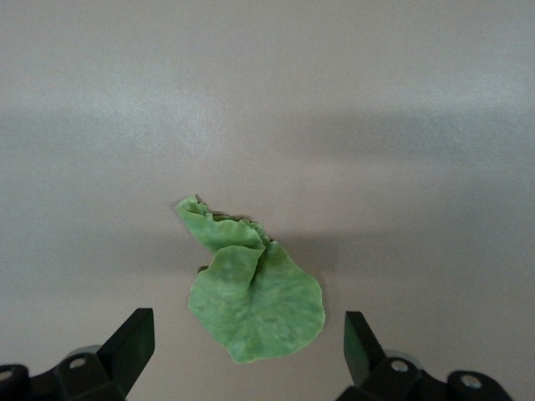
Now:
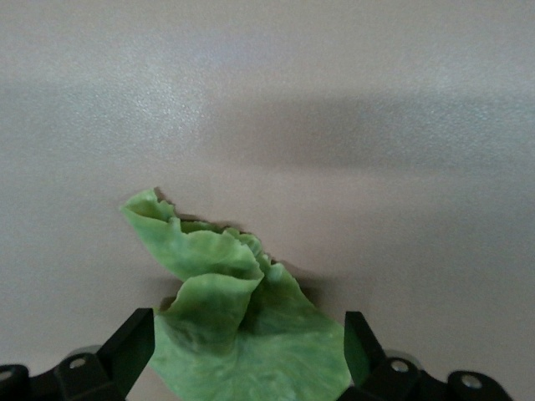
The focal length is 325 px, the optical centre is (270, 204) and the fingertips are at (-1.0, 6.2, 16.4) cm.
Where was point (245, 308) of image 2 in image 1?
[254, 268]
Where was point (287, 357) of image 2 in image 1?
[282, 305]
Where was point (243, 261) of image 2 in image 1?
[252, 239]
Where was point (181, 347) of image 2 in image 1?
[214, 295]
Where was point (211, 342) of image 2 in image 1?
[233, 290]
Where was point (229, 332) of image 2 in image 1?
[244, 283]
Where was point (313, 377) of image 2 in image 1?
[300, 318]
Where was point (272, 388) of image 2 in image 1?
[274, 327]
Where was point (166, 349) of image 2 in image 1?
[203, 299]
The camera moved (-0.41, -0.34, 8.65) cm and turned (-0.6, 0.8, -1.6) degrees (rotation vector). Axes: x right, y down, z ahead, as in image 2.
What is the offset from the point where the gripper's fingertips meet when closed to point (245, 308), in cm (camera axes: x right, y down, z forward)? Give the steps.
In image 1: (254, 268)
Lens distortion: small
Corrected for the turn = (254, 268) rotated by (0.6, -0.8, 1.6) degrees = (248, 264)
Disparity in y = 264 - 308 = -44 px
Pixels from centre = 264 - 204 = 60 px
Depth = (focal length · move down - pixels from centre · move ahead) / disparity = (325 · (-0.34) - 60 · 8.65) / (-44) = (-110.5 - 519) / (-44) = -629.5 / (-44) = 14.3 cm
Right of the camera = (x - centre x) · depth / focal length = (245 - 270) · 14.3 / 325 = -1.1 cm
Down from the camera = (y - centre y) · depth / focal length = (308 - 204) · 14.3 / 325 = 4.6 cm
Offset = (right, down, depth) - fingertips = (-1.1, 4.6, 14.3) - (-1.0, 6.2, 16.4) = (-0.1, -1.6, -2.1) cm
Would closing now pinch that exact spot? no
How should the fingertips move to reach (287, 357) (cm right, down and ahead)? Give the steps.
In image 1: (282, 305)
Lens distortion: small
Corrected for the turn = (282, 305) rotated by (0.6, -0.8, 1.6) degrees = (275, 301)
Disparity in y = 301 - 357 = -56 px
Pixels from centre = 301 - 204 = 97 px
Depth = (focal length · move down - pixels from centre · move ahead) / disparity = (325 · (-0.34) - 97 · 8.65) / (-56) = (-110.5 - 839.05) / (-56) = -949.55 / (-56) = 17.0 cm
Right of the camera = (x - centre x) · depth / focal length = (287 - 270) · 17.0 / 325 = 0.9 cm
Down from the camera = (y - centre y) · depth / focal length = (357 - 204) · 17.0 / 325 = 8.0 cm
Offset = (right, down, depth) - fingertips = (0.9, 8.0, 17.0) - (-1.0, 6.2, 16.4) = (1.9, 1.8, 0.6) cm
Would closing now pinch that exact spot? no
